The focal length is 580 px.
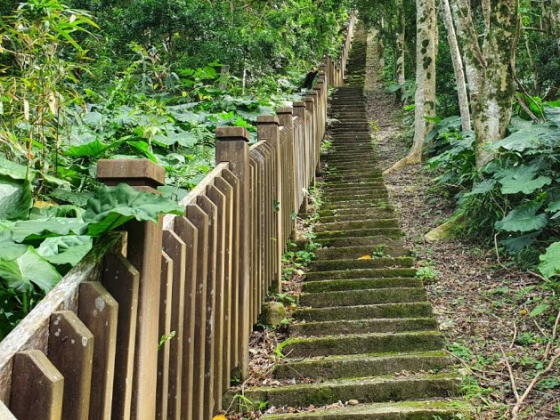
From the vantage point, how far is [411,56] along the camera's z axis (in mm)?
16416

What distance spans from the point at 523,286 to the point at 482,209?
135cm

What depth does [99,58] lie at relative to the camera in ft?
25.0

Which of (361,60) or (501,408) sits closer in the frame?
(501,408)

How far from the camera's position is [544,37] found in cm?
829

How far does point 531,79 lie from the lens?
8485mm

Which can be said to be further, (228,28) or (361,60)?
(361,60)

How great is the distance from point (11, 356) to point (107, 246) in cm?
44

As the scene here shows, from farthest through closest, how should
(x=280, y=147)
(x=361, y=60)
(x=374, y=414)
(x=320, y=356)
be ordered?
(x=361, y=60) > (x=280, y=147) > (x=320, y=356) > (x=374, y=414)

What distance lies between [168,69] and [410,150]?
4240 mm

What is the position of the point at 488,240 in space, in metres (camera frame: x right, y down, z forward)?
(2.00, 0.30, 5.42)

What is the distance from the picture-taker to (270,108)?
317 inches

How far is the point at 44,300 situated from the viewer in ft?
4.17

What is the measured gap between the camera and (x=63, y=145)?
341 cm

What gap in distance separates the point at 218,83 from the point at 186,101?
1381mm

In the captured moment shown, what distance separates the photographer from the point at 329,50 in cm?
1819

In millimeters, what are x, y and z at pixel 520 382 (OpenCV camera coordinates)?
(1393, 995, 3309)

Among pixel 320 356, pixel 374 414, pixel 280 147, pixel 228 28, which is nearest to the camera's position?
pixel 374 414

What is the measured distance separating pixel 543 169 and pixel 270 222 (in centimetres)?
263

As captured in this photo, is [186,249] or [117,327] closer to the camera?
[117,327]

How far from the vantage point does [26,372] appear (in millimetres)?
1108

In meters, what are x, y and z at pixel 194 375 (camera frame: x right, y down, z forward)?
(-0.32, 0.63, 2.32)

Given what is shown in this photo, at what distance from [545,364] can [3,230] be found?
302 centimetres
